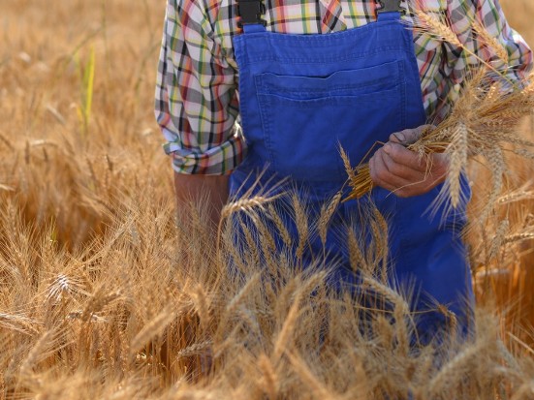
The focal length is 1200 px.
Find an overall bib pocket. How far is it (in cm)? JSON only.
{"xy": [329, 117], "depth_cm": 188.6}
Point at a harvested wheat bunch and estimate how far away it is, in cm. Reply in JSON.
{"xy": [494, 130], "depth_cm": 169.8}
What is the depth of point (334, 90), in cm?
186.7
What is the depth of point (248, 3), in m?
1.868
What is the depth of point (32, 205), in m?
2.358
